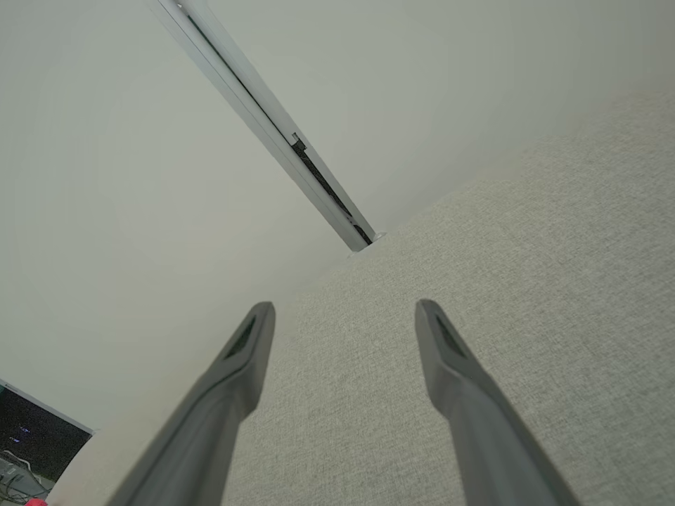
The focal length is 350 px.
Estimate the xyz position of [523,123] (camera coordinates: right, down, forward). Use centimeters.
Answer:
(32.8, -22.9, 60.7)

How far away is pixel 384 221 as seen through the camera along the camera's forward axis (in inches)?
27.93

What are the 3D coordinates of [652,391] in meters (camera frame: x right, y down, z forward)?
(0.141, 0.062, 0.149)

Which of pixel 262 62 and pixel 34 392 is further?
pixel 34 392

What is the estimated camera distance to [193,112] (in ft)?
1.931

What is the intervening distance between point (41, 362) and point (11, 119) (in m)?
0.575

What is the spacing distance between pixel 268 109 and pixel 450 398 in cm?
60.1

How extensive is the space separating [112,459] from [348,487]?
1.408 feet

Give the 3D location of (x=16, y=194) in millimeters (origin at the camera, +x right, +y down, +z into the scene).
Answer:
(-600, -110, 631)

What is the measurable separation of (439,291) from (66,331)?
88.1cm

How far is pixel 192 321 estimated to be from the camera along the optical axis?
0.794 metres

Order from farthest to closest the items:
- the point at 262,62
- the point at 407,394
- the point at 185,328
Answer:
the point at 185,328
the point at 262,62
the point at 407,394

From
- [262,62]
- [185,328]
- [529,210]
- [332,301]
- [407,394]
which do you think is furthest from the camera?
[185,328]

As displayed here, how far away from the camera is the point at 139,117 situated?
58.7 centimetres

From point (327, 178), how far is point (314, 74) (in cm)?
17.8

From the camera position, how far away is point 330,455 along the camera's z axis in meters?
0.226

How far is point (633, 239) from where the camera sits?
210mm

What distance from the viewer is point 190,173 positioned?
638 mm

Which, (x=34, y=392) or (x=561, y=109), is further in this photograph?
(x=34, y=392)

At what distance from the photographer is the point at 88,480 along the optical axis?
1.515 ft

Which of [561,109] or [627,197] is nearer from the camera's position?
[627,197]

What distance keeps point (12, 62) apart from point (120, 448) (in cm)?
62.2

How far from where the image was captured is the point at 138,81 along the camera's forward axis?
22.03 inches
